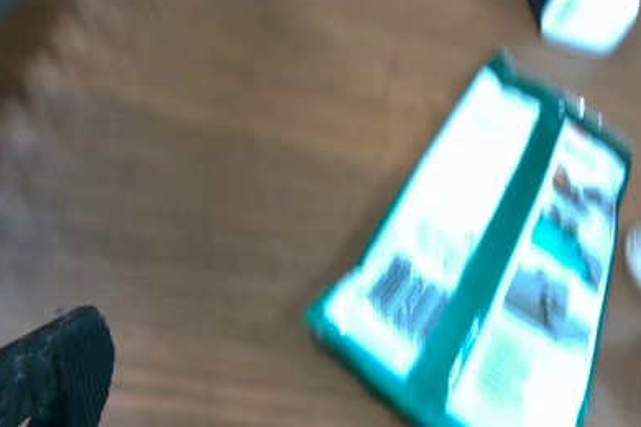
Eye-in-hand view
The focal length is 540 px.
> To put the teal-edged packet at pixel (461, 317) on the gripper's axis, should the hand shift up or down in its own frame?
In the end effector's frame, the vertical direction toward the teal-edged packet at pixel (461, 317) is down.
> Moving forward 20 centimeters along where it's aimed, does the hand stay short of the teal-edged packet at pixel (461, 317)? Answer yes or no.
no
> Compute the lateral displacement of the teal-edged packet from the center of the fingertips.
Roughly 3.6 centimeters to the right for the teal-edged packet.
